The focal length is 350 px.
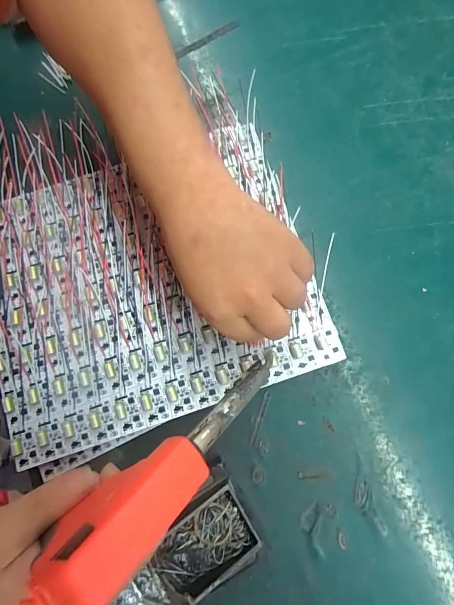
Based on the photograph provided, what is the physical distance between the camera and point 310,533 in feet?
0.985

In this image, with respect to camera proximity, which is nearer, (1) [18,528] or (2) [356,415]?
(1) [18,528]

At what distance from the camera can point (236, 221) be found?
222 millimetres

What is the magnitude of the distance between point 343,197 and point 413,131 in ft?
0.354

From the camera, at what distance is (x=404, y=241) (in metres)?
0.343

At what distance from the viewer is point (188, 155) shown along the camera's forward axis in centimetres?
21.7

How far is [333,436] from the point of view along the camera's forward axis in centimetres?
31.3

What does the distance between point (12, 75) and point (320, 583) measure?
58.4 cm

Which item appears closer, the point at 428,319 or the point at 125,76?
the point at 125,76

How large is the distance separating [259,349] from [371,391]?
0.109 meters

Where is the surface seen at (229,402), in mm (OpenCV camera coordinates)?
(2, 64, 229)

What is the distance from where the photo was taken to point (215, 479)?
0.955ft

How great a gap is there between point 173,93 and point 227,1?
0.280 metres

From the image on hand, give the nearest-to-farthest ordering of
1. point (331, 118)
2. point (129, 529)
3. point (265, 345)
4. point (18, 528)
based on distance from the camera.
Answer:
point (129, 529) → point (18, 528) → point (265, 345) → point (331, 118)

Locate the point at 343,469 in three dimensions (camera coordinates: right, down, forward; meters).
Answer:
(0.100, 0.142, 0.309)

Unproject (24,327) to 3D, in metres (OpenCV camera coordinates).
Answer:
(-0.183, 0.022, 0.312)

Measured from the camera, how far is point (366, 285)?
336 millimetres

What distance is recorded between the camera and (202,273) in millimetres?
226

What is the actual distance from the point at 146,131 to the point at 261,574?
1.139 ft

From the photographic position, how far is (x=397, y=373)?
322mm

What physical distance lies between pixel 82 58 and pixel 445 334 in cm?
36.4

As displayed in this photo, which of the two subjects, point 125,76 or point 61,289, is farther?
point 61,289

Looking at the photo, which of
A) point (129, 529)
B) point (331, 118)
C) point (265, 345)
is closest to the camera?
point (129, 529)
